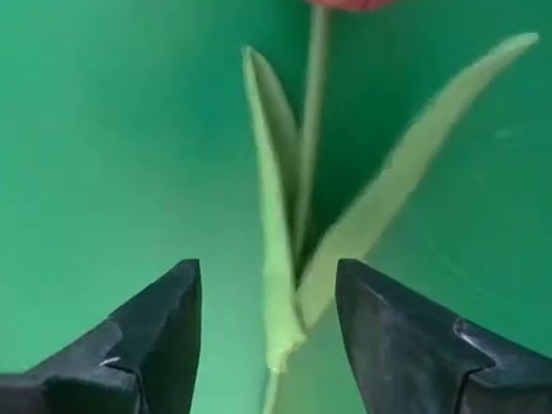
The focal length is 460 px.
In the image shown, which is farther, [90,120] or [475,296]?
[475,296]

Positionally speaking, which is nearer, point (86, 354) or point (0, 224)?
point (86, 354)

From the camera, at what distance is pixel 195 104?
0.123 meters

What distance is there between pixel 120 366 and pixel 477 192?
111mm

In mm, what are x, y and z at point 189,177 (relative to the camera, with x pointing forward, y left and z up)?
(132, 25, 9)

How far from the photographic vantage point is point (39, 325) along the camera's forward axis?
0.515 ft

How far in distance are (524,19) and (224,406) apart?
0.509 ft

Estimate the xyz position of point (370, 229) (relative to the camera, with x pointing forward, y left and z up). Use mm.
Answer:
(126, -25, -6)

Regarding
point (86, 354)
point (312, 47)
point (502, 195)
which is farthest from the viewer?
point (502, 195)

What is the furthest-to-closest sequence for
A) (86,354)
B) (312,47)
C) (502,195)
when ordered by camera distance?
(502,195)
(312,47)
(86,354)

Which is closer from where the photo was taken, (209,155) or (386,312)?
(386,312)

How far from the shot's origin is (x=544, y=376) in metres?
0.060

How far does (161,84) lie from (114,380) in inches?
3.37

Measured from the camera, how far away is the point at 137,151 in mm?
128

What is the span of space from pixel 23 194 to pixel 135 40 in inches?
2.37

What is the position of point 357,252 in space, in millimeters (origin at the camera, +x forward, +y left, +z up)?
(129, -22, -12)

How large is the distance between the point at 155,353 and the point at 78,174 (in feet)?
0.278

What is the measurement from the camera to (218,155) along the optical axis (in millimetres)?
129

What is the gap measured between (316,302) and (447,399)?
0.072 metres

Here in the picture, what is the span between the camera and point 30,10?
0.364 feet

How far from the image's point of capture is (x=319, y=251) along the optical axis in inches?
5.07

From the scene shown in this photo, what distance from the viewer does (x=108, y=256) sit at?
144mm

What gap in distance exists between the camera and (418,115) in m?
0.124
